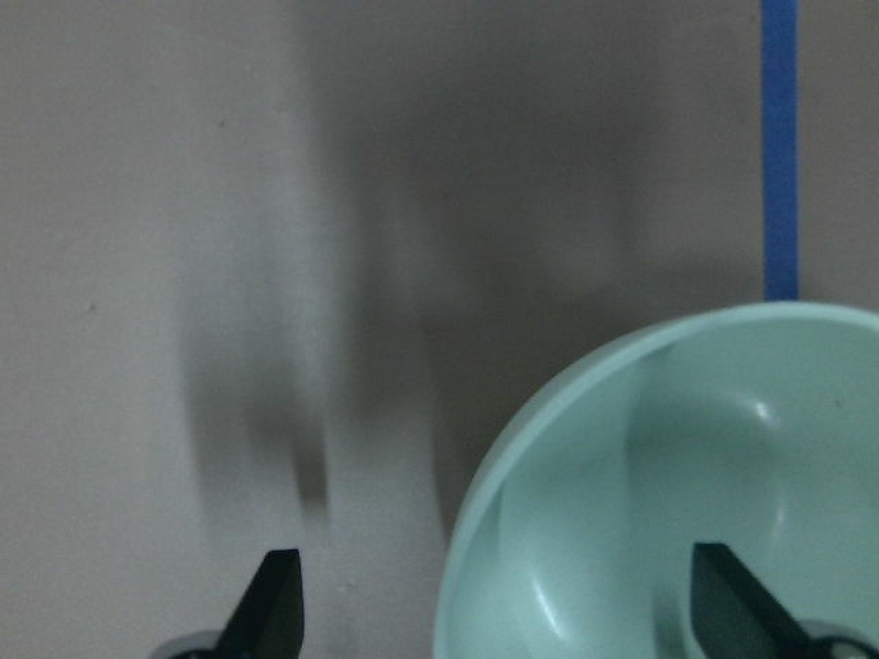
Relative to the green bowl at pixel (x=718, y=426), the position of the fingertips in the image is lower.
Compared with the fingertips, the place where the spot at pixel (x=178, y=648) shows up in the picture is lower.
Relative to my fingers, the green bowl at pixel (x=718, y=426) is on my right.
